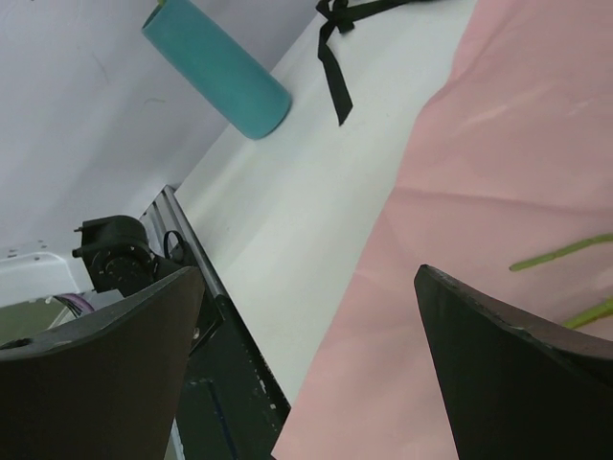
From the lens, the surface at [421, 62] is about 443 mm away.
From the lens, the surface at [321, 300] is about 372 mm away.
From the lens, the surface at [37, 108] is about 599 mm away.
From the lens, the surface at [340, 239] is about 393 mm away.
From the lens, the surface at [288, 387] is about 349 mm away.
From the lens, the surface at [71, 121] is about 630 mm away.
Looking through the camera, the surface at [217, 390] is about 400 mm away.
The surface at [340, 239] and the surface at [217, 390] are 209 mm apart.
